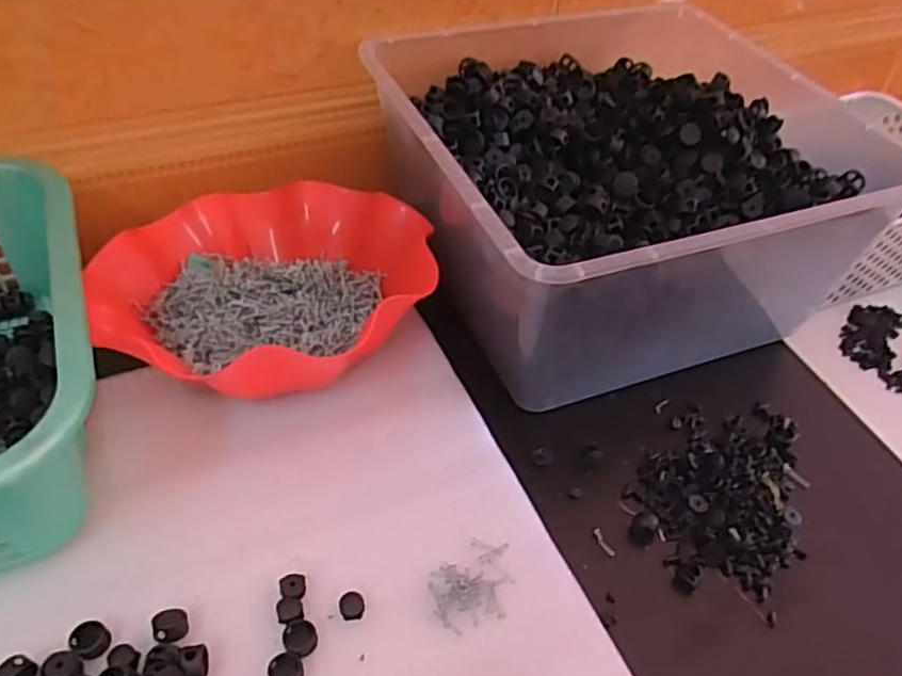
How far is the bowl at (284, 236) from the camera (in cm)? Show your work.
Edge pixels: (86, 319), (439, 267)
Real size: about 24.2 cm
Size in the image = sqrt((439 - 86)^2 + (319 - 267)^2) = 357 px
Focal length: about 700 px
Depth = focal length * real size / size in the image = 700 * 24.2 / 357 = 47.5 cm
